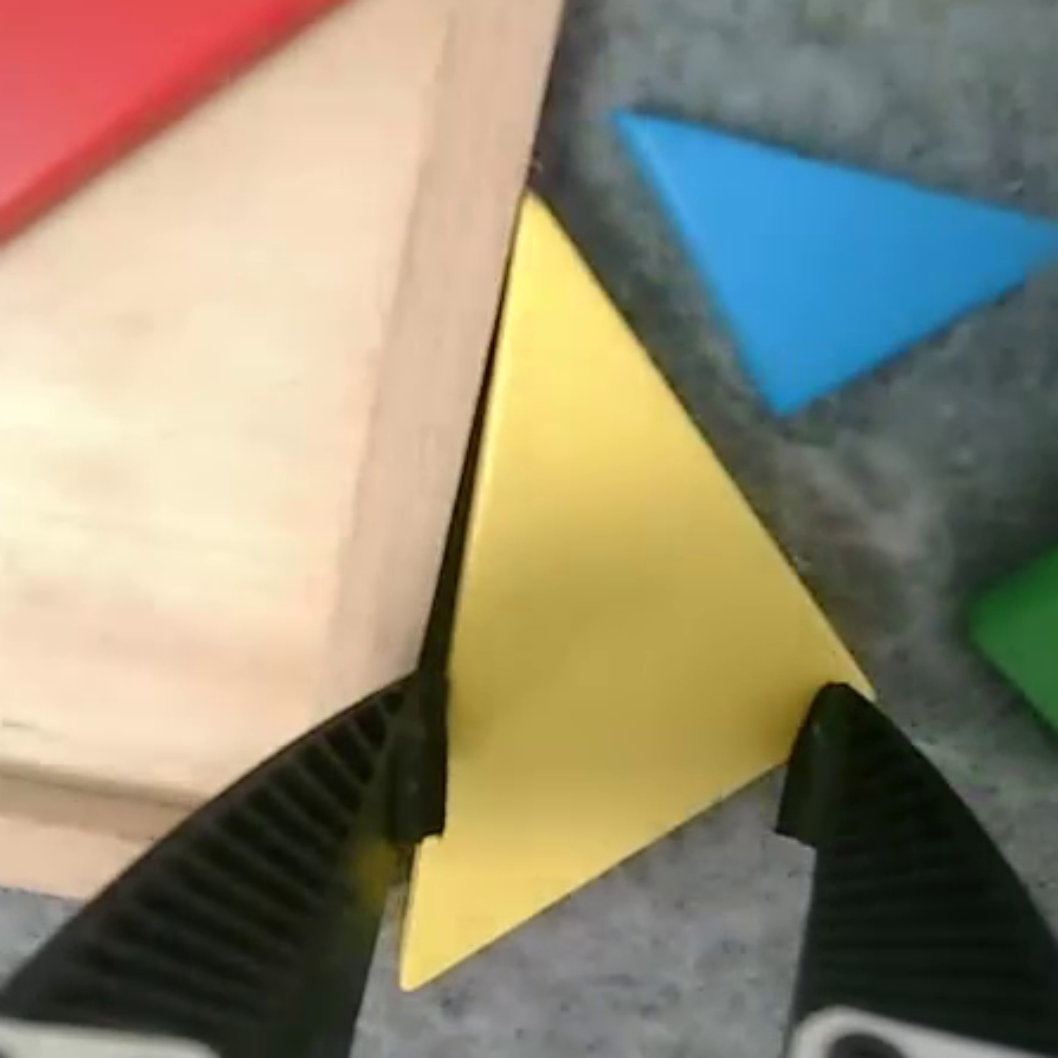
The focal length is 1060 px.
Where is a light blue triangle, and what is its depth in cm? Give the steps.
Location: (827, 240)
Edges: (791, 411), (856, 171)
Size in pixels = √((856 - 791)² + (411 - 171)²) = 249 px
Physical size ≈ 2.4 cm
Distance from the camera = focal length × physical size / size in pixels = 1060 × 2.4 / 249 = 10.2 cm
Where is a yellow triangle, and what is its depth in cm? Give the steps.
Location: (614, 564)
Edges: (461, 591), (848, 653)
Size in pixels = √((848 - 461)² + (653 - 591)²) = 392 px
Physical size ≈ 4.4 cm
Distance from the camera = focal length × physical size / size in pixels = 1060 × 4.4 / 392 = 11.9 cm
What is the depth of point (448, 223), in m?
0.106
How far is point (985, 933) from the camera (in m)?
0.086
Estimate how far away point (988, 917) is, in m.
0.087
